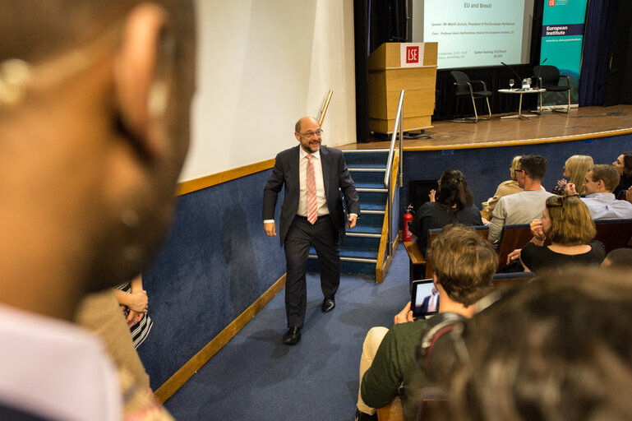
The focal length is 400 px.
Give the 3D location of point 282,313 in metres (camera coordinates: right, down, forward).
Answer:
(-0.30, 0.93, 3.65)

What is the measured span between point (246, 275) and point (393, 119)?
380cm

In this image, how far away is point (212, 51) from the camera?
2.83 meters

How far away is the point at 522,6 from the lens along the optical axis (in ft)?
29.8

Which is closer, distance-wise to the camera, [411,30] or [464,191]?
[464,191]

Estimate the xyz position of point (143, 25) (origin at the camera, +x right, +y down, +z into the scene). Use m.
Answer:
(-0.11, -0.12, 0.26)

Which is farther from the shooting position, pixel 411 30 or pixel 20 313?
pixel 411 30

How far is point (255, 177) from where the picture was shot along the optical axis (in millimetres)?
3539

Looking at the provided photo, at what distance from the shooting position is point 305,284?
10.9 ft

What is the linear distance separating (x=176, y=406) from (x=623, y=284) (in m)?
2.79

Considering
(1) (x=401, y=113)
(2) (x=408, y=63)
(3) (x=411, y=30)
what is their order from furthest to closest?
(3) (x=411, y=30) → (2) (x=408, y=63) → (1) (x=401, y=113)

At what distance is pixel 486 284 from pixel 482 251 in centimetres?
13

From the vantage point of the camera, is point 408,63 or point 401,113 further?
point 408,63

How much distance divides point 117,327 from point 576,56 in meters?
11.5

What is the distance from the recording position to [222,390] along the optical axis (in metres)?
2.71

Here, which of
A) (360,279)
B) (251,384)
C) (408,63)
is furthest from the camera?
(408,63)

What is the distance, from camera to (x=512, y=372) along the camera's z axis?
1.02ft

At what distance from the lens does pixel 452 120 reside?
9.03m

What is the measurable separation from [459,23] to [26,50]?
9.72 meters

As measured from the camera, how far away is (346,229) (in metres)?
4.70

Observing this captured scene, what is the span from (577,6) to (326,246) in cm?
976

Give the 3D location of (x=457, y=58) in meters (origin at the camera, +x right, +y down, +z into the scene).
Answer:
(3.11, -3.34, 8.89)

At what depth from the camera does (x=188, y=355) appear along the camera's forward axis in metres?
2.80
